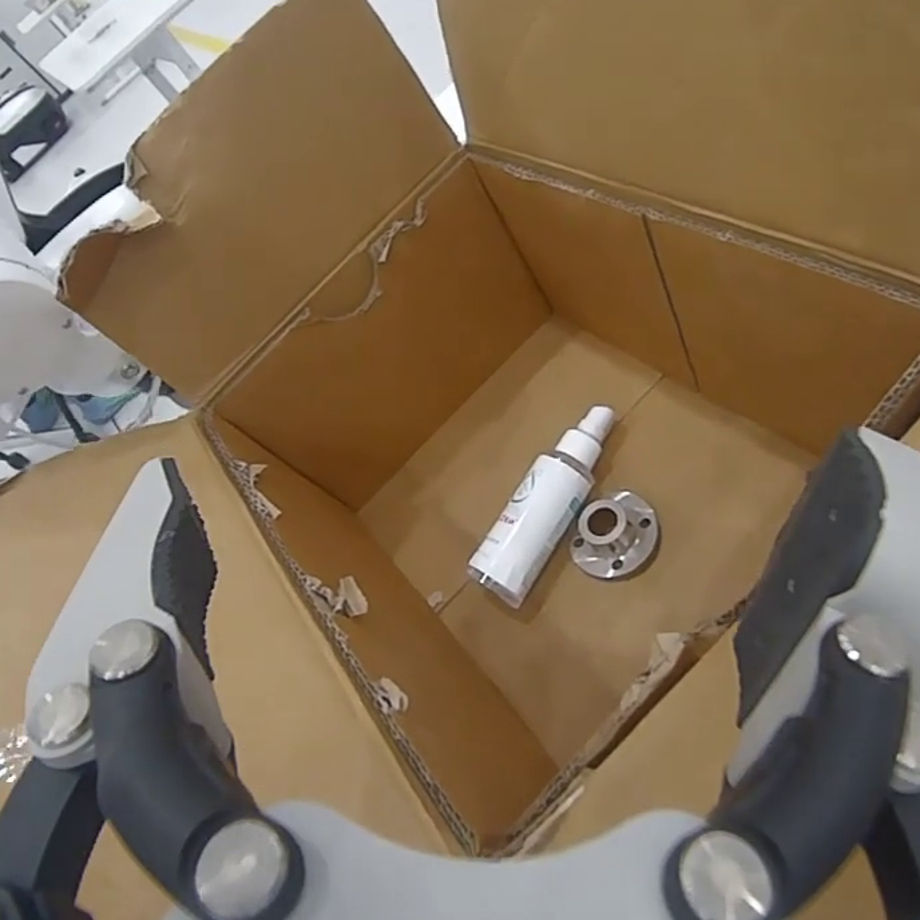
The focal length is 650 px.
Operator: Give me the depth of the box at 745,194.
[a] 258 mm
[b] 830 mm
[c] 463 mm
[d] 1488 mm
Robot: a
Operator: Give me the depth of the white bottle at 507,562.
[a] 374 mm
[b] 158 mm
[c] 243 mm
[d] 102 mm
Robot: a
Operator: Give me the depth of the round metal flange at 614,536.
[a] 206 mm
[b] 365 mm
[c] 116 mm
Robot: b
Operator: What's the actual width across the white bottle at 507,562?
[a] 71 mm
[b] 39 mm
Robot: b
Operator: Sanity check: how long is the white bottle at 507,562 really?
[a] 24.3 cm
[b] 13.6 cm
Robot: b
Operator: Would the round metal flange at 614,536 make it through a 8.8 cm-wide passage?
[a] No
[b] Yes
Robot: b
